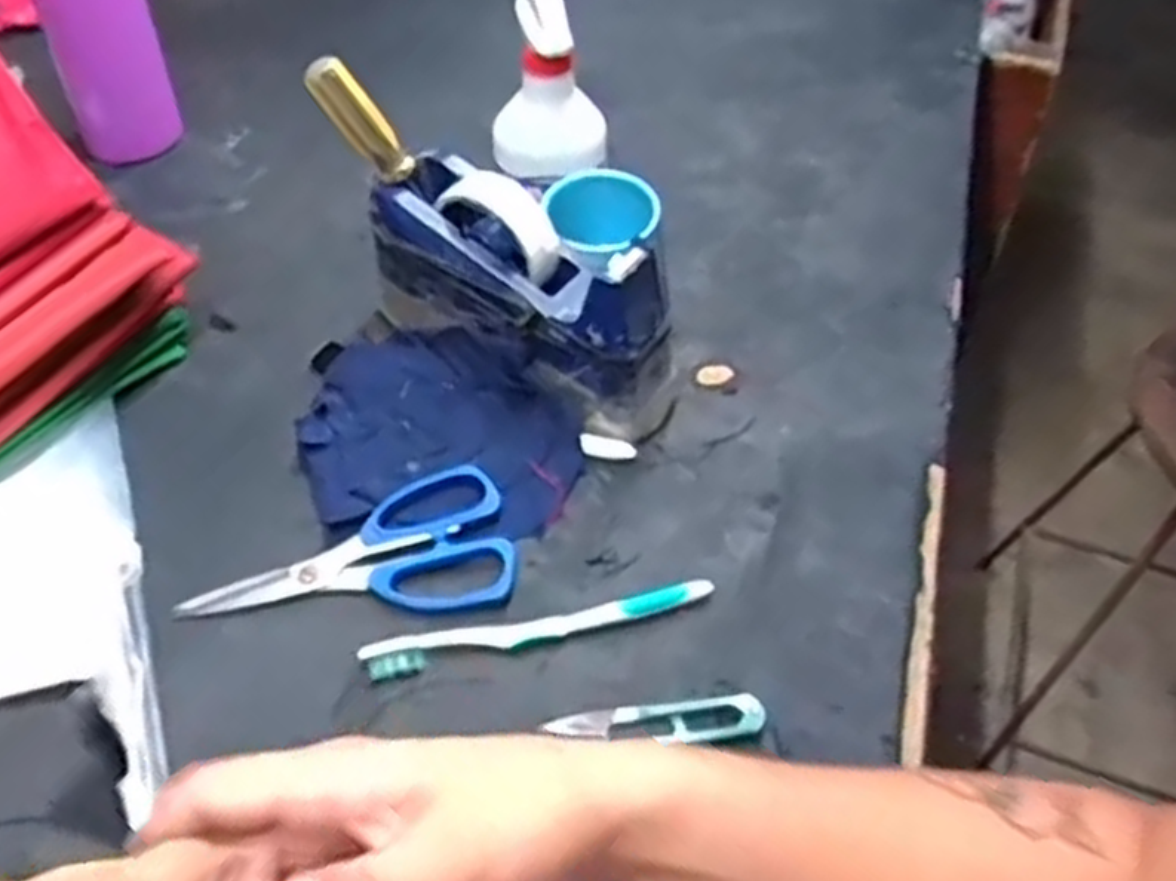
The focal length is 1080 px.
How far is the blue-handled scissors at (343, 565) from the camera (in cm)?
58.6
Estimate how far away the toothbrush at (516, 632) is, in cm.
54.8
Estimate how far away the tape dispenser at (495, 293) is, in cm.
65.8
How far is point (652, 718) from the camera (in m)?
0.510
